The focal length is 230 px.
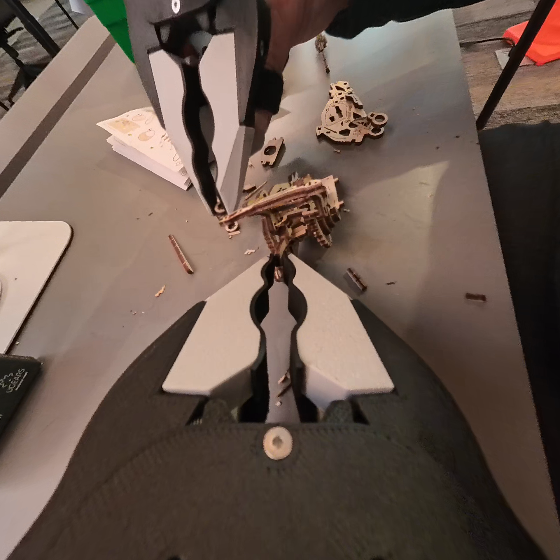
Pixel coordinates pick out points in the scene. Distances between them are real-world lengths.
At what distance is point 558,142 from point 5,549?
476mm

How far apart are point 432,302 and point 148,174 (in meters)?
0.311

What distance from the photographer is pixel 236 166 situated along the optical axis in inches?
6.22

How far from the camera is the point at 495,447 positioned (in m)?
0.116

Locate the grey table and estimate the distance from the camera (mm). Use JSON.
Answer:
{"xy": [409, 212], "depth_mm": 177}

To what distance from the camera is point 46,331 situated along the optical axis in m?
0.215

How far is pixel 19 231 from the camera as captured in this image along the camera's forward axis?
28.3cm

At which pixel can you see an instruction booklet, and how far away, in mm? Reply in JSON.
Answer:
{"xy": [145, 145], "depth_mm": 262}

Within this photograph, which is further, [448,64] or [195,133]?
[448,64]

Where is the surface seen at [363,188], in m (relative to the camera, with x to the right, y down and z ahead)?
(0.070, -0.076, 0.196)

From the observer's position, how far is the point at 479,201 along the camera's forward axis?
0.167 metres

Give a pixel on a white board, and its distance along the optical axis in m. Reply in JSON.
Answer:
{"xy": [27, 272], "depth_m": 0.249}

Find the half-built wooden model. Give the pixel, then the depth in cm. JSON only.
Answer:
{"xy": [290, 218], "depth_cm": 14.4}

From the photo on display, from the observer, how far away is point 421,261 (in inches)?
6.33

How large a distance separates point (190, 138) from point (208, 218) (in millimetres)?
74

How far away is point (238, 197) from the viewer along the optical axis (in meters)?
0.175

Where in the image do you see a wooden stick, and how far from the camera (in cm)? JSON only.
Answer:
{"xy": [180, 254], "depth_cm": 20.7}

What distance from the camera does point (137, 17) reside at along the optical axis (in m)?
0.140

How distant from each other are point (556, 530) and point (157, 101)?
0.310 m

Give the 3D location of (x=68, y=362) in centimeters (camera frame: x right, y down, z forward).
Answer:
(-17.7, 6.9, 19.6)

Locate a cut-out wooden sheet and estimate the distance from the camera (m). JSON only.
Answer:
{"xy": [348, 118], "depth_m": 0.226}

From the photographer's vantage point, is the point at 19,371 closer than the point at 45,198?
Yes

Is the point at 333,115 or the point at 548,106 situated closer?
the point at 333,115
